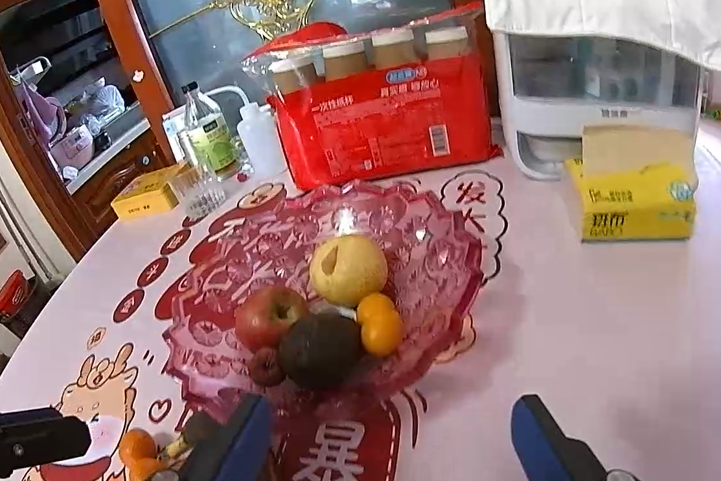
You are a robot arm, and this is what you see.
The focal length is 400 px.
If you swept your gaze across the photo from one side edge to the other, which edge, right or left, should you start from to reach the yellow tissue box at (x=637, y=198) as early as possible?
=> right
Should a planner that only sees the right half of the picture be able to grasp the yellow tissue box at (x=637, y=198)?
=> yes
